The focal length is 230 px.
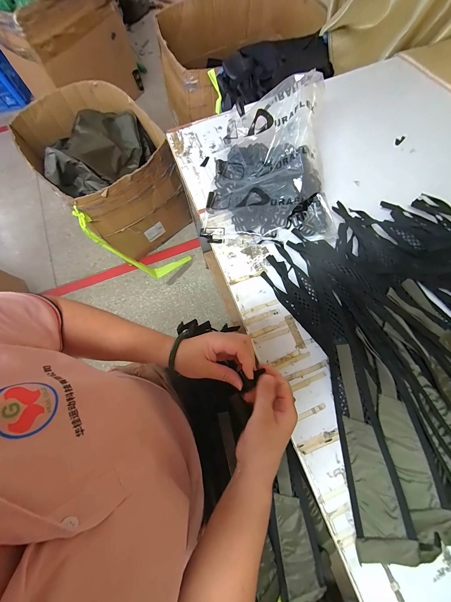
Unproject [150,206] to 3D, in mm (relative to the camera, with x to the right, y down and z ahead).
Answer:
(-330, -419, 1025)

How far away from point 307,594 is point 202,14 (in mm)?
1995

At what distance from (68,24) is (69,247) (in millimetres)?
1080

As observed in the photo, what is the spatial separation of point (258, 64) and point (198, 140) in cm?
48.8

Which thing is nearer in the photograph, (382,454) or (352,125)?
(382,454)

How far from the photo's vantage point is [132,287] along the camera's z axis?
1.268 metres

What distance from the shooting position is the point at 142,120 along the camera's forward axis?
1.034 meters

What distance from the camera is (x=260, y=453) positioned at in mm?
273

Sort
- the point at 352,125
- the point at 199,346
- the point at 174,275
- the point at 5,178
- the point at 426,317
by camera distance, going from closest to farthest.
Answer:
the point at 199,346 → the point at 426,317 → the point at 352,125 → the point at 174,275 → the point at 5,178

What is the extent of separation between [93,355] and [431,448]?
1.720 feet

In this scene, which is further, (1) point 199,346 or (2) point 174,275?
(2) point 174,275

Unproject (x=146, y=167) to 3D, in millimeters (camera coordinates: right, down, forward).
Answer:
(-294, -499, 867)

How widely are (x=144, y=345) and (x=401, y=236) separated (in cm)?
52.2

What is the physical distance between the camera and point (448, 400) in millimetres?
366

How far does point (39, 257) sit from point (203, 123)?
4.269 ft

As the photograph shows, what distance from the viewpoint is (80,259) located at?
1.326m

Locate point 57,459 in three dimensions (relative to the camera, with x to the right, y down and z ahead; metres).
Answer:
(-0.137, 0.129, 0.189)

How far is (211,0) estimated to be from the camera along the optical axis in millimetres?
1077

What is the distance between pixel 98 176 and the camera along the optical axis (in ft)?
2.767

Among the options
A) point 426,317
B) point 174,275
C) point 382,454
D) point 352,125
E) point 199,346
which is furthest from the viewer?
point 174,275

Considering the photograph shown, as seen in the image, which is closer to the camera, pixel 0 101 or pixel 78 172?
pixel 78 172

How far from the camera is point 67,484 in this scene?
0.184 metres

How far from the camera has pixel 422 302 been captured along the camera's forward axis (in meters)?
0.438
